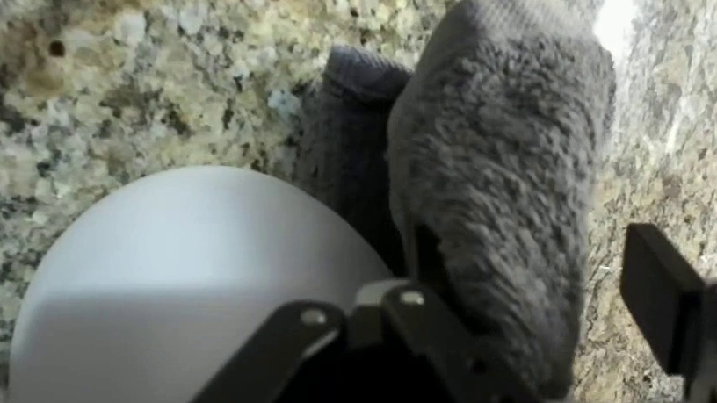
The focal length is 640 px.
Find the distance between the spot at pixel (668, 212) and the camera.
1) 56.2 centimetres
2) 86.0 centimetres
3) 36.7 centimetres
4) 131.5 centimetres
3

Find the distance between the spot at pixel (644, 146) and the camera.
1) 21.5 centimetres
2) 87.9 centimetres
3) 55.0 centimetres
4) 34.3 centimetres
4

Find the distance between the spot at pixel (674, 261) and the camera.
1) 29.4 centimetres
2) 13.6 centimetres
2

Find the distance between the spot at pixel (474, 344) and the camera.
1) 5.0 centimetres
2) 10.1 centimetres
2

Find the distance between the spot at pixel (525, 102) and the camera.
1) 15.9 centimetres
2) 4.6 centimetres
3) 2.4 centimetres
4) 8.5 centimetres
1

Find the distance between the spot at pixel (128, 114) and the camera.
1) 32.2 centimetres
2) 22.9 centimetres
2

